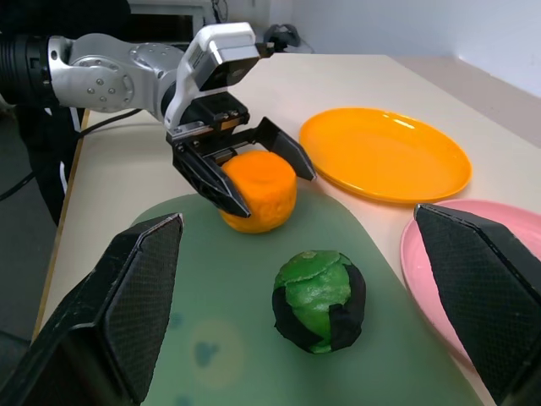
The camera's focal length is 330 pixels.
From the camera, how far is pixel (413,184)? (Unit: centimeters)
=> 37.3
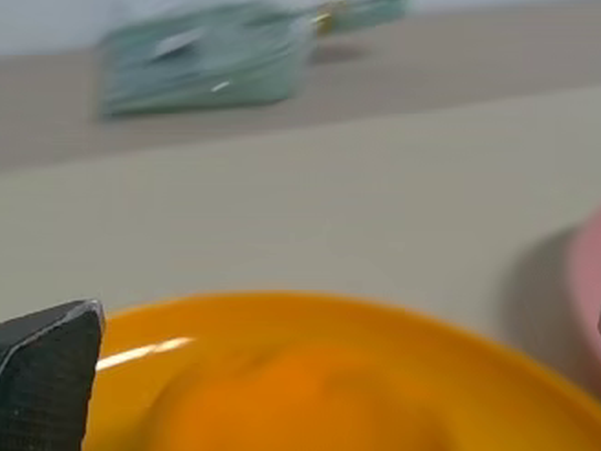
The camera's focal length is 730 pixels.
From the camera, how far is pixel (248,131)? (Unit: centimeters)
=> 41.0
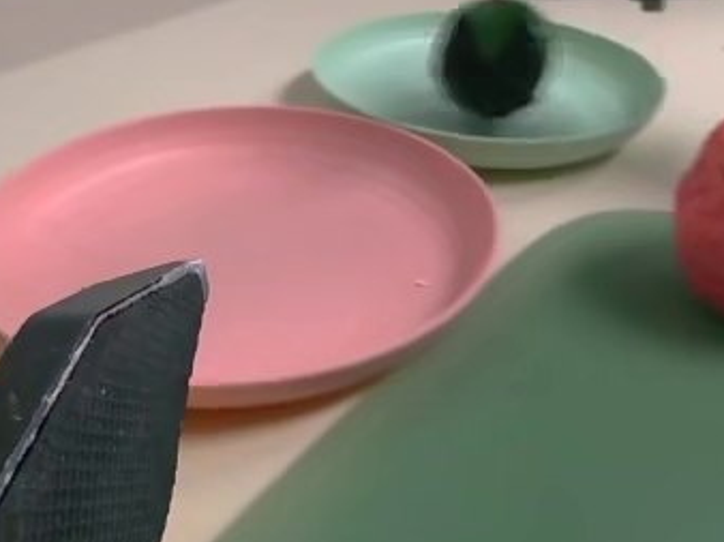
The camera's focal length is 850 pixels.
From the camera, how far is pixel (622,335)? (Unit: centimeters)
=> 28.9
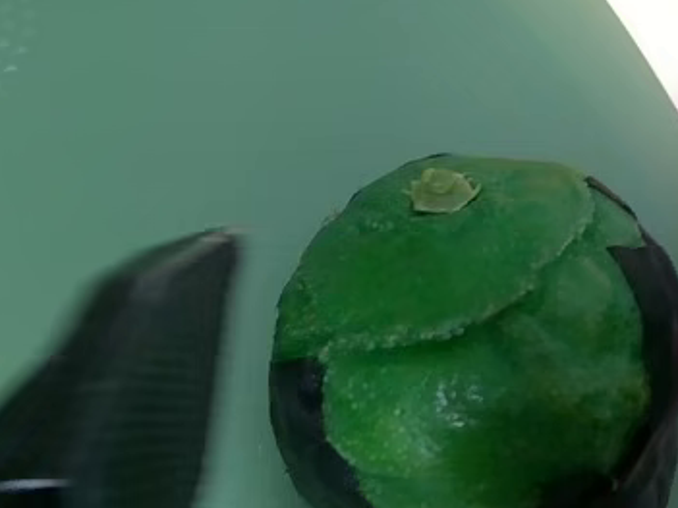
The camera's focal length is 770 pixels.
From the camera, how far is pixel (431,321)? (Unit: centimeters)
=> 8.3
